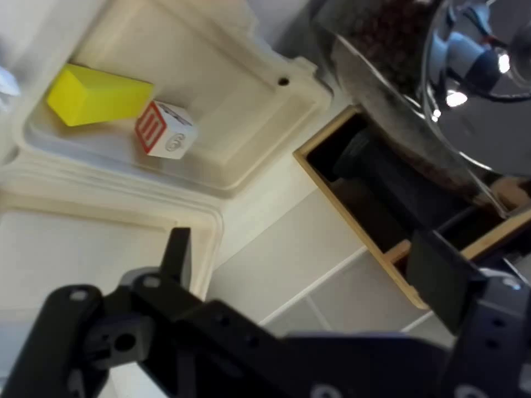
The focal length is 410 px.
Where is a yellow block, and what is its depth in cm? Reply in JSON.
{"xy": [93, 97], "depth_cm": 24.3}
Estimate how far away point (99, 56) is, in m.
0.250
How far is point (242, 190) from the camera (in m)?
0.403
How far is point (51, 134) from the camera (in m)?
0.253
